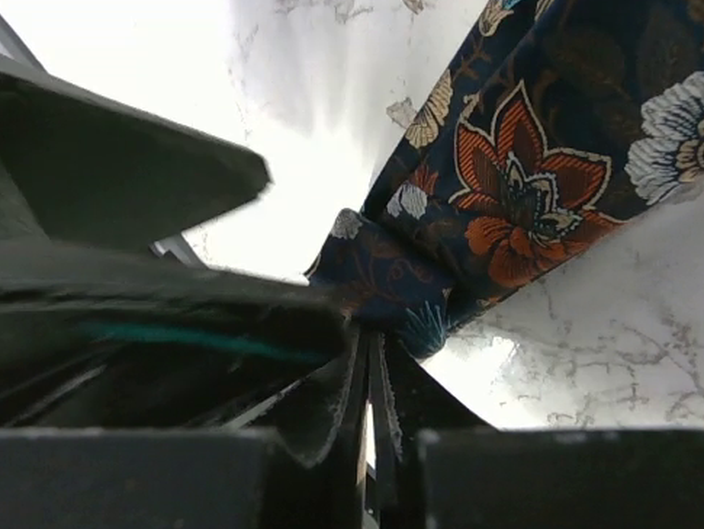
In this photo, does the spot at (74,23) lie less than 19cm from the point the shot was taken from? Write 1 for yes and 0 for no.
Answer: 0
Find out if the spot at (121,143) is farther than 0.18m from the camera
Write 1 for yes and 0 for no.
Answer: 0
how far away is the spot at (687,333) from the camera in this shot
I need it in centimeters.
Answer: 9.5cm.
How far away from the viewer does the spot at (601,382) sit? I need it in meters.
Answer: 0.114m.
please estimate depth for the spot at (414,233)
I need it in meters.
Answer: 0.121m.
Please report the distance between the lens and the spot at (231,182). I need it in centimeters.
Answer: 14.3cm.
